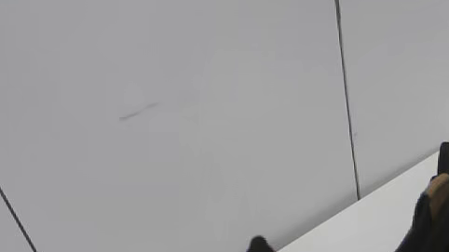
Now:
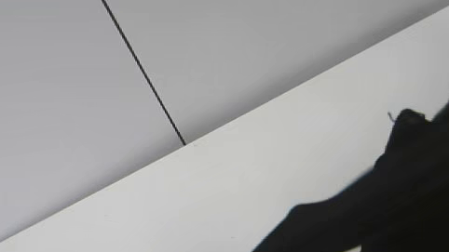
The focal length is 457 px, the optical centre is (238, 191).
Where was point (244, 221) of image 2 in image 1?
out of view
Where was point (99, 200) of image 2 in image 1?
out of view
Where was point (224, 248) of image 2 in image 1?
out of view
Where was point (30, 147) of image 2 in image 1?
out of view
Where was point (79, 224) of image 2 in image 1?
out of view
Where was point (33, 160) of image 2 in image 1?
out of view
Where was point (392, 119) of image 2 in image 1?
out of view
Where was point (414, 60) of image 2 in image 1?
out of view
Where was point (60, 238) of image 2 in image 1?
out of view
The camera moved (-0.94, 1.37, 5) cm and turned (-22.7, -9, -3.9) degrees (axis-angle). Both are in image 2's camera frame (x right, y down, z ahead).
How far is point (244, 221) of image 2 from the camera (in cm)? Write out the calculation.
Match in image 1: out of view, so can't triangulate
Estimated depth ≈ 38.9 cm
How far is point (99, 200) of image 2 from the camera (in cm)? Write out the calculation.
Match in image 1: out of view, so can't triangulate
Estimated depth ≈ 45.8 cm
